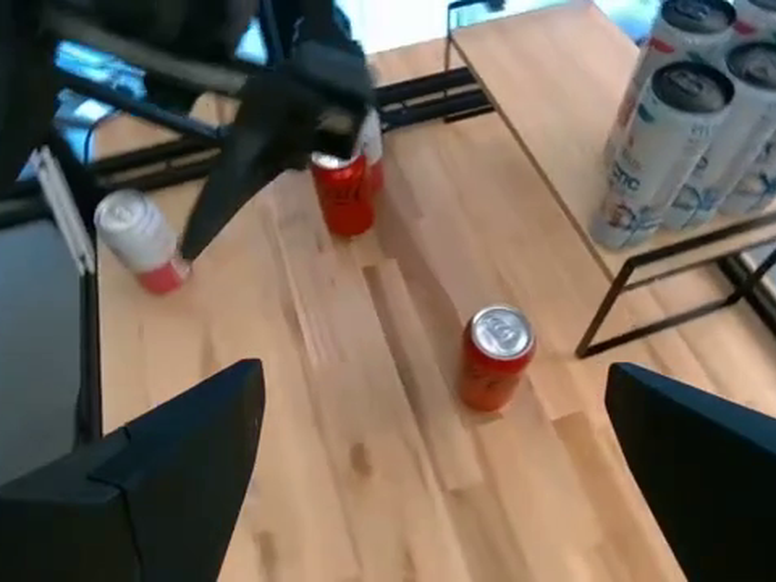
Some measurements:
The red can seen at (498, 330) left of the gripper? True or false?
false

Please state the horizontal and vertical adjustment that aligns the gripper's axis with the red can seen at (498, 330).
right by 7.5 centimetres; down by 13.8 centimetres

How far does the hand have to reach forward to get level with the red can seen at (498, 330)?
31.9 centimetres

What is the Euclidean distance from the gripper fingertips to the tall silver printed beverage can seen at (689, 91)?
33.4 centimetres

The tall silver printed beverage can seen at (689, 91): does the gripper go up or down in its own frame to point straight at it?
up

